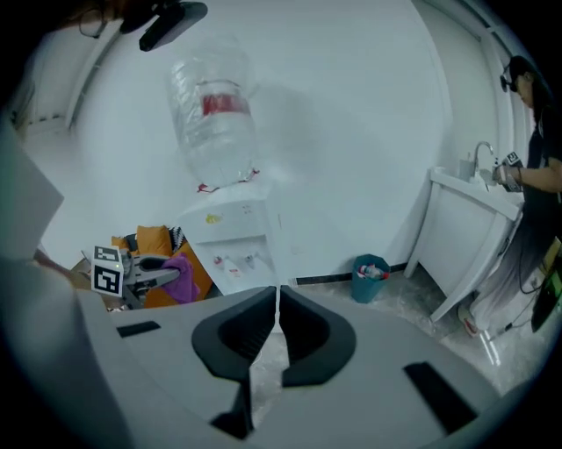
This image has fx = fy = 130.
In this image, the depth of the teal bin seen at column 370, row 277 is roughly 66 centimeters.
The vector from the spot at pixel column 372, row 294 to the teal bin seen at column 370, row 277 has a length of 13 centimeters.
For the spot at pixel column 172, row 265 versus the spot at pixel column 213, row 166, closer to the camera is the spot at pixel column 172, row 265.
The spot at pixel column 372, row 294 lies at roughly 66 centimeters from the camera.
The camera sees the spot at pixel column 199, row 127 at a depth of 26 centimeters.
